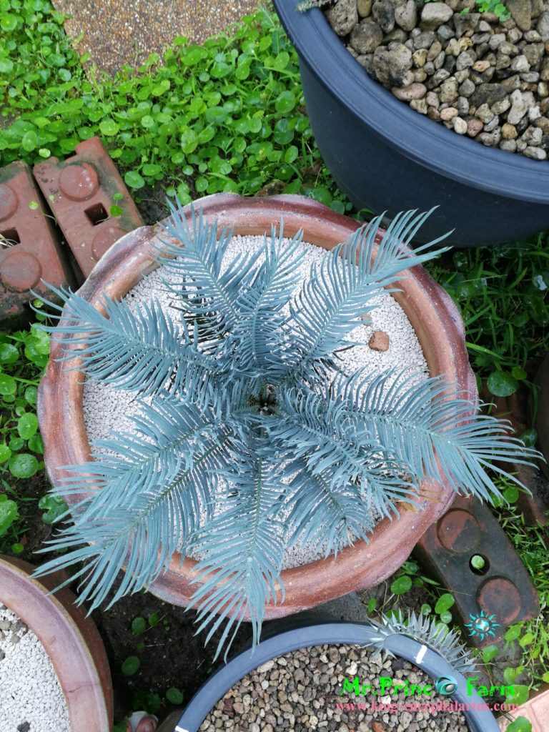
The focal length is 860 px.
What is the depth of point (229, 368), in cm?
88.7
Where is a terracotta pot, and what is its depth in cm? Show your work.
Pixel: (325, 235)
Edges: (109, 252), (424, 530)
Span in the image = sqrt((424 - 109)^2 + (530 - 252)^2) = 420 px
Actual span: about 48.0 cm
Depth = focal length * actual span / span in the image = 860 * 48.0 / 420 = 98.3 cm
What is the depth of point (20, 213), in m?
1.19
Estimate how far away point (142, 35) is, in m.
1.29
